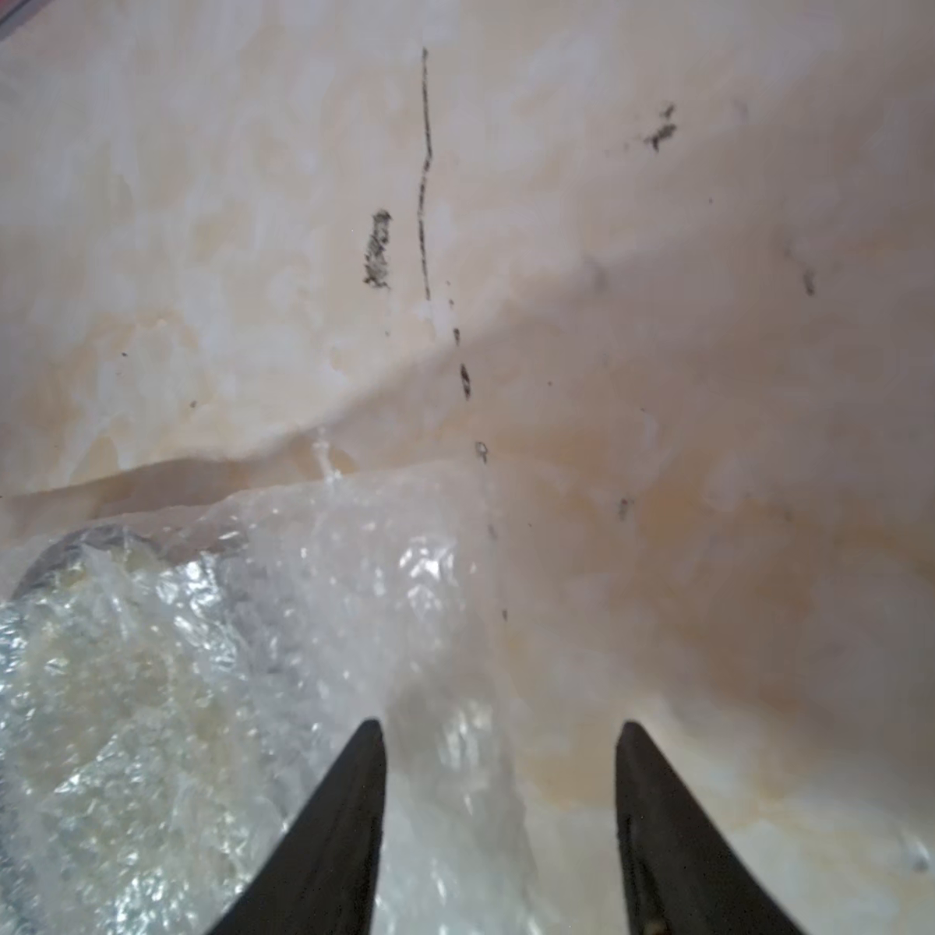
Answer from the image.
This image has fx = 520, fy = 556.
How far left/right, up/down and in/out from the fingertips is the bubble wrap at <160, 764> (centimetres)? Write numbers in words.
left: eleven centimetres / down: eight centimetres / forward: five centimetres
